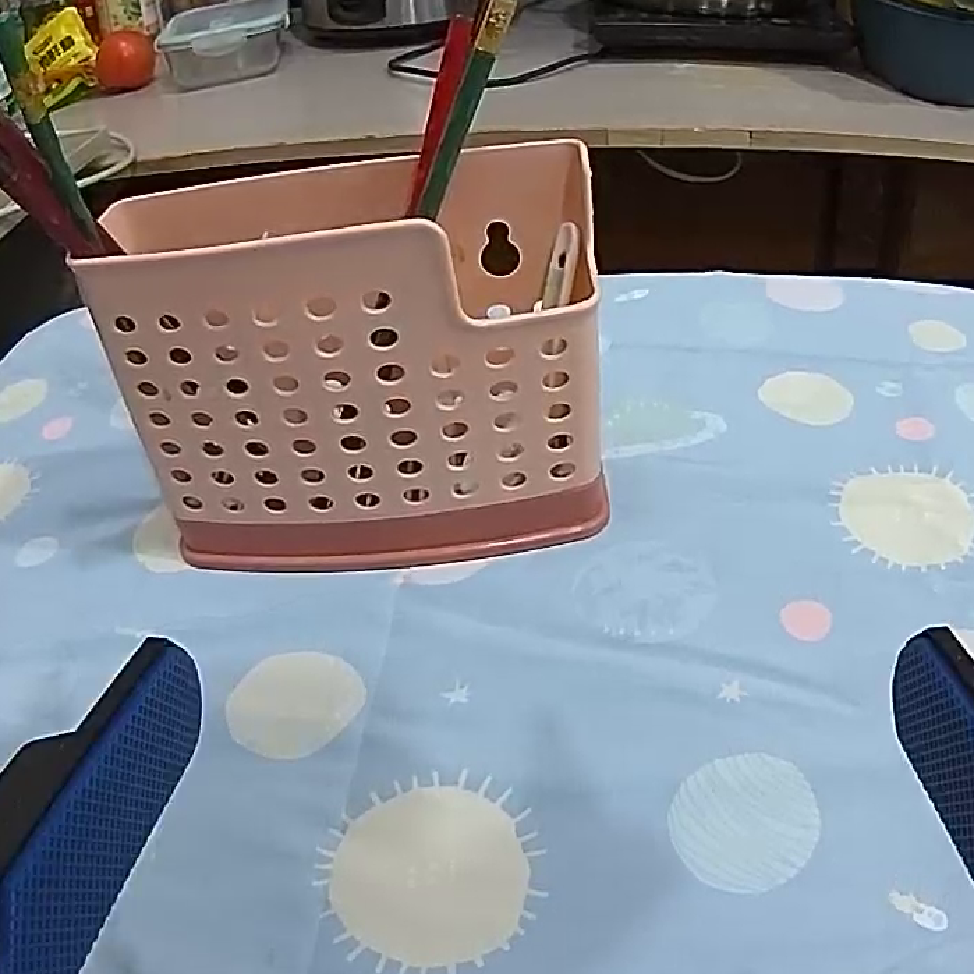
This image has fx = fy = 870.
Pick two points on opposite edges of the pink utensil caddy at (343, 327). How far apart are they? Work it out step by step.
Real size ~ 16.1 cm
Edge pixels: (325, 167), (370, 567)
Size in pixels = sqrt((370 - 325)**2 + (567 - 167)**2) = 403 px
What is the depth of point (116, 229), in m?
0.31
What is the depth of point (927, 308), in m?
0.49
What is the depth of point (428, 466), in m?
0.32
